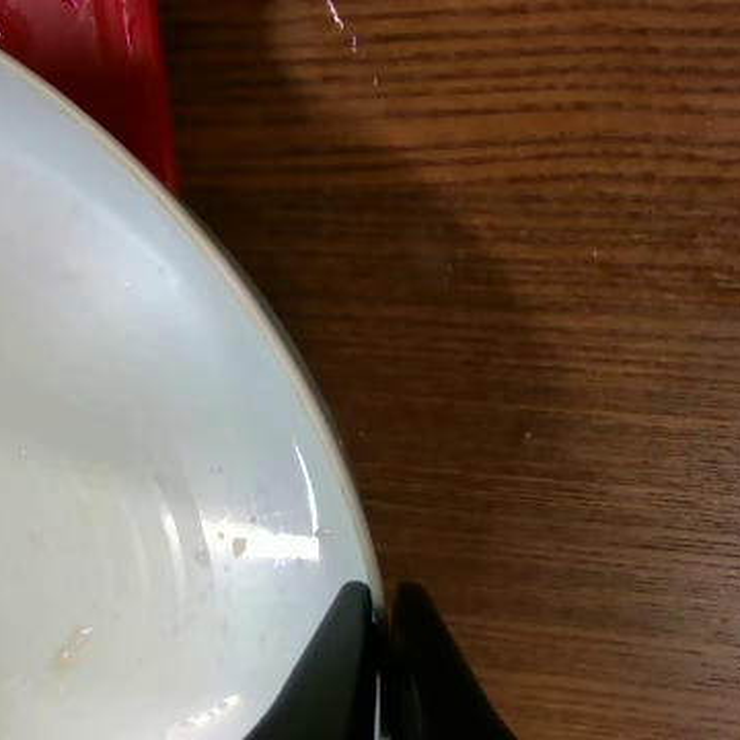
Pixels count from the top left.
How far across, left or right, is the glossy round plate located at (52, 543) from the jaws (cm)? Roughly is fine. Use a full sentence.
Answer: For the fingers to line up with the glossy round plate located at (52, 543), the hand should shift 6 centimeters left.
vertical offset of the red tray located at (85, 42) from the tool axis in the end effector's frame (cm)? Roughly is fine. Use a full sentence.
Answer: The gripper's vertical error to the red tray located at (85, 42), expressed in its own frame, is 7 centimeters up.
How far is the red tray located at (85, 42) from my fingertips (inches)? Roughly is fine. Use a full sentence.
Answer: The Euclidean distance from the gripper fingertips to the red tray located at (85, 42) is 4 inches.
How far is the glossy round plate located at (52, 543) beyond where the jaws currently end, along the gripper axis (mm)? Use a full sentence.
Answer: The axial distance from the jaws to the glossy round plate located at (52, 543) is 22 millimeters.
